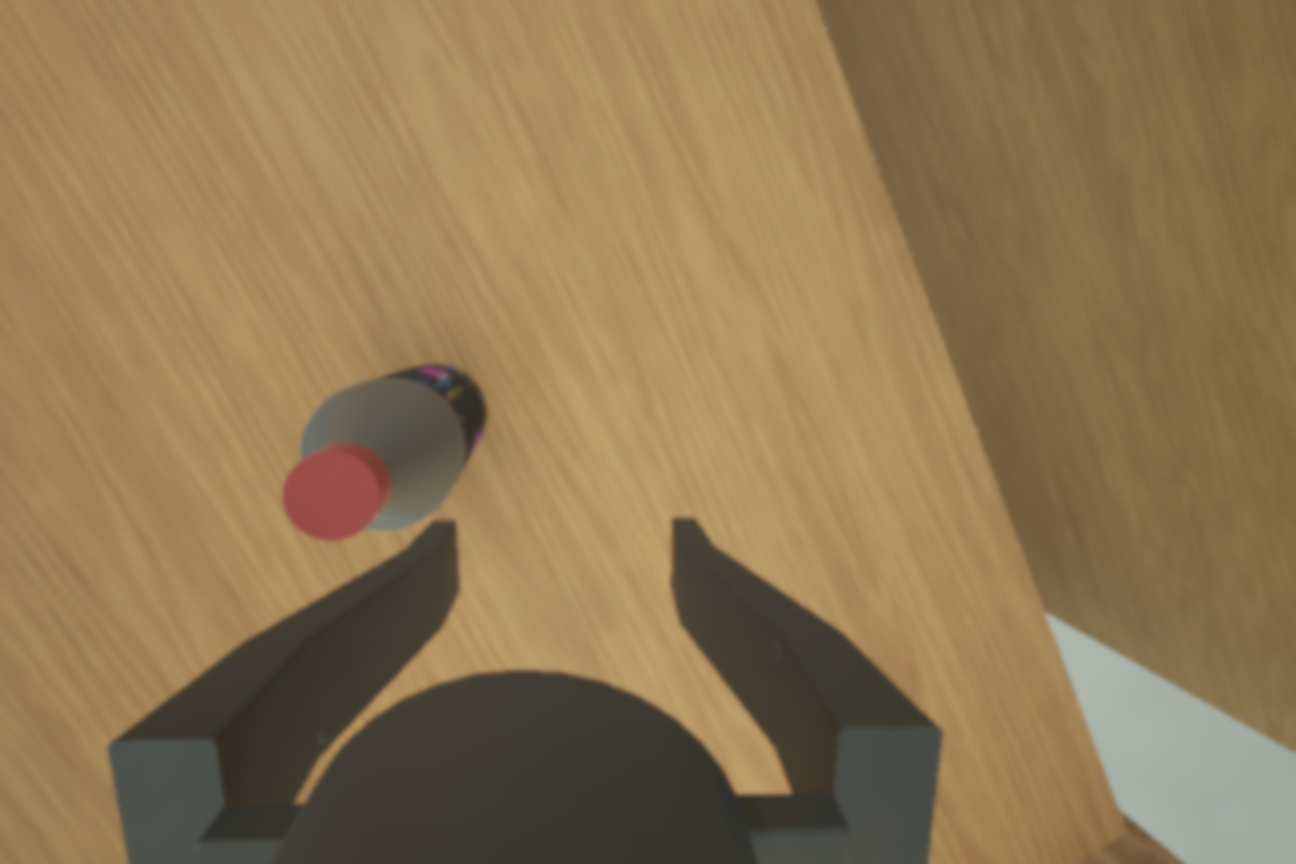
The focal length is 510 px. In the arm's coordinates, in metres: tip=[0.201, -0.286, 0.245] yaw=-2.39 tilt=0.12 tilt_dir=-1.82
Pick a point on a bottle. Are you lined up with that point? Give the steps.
Bottle: pixel (395, 441)
Spot straight below the gripper: (552, 429)
Error right in the picture ≈ -0.062 m
Error up in the picture ≈ 0.025 m, ignoring height (the point only appears below the landing spot because of the viewpoint)
Picture right, in the arm's axes = (cos(yaw), sin(yaw)) = (cos(-2.39), sin(-2.39)) = (-0.731, -0.683)
Picture up, in the arm's axes = (-sin(yaw), cos(yaw)) = (0.683, -0.731)
Move = error right × picture right + error up × picture up = -0.062 × (-0.731, -0.683) + 0.025 × (0.683, -0.731) = (0.062, 0.024) m
New position = tip + move = (0.201, -0.286) + (0.062, 0.024) = (0.263, -0.262) m
Length of the move = √(0.062² + 0.024²) = 0.066 m
Lined up (within 0.02 m)? 0.066 ≥ 0.02, so no
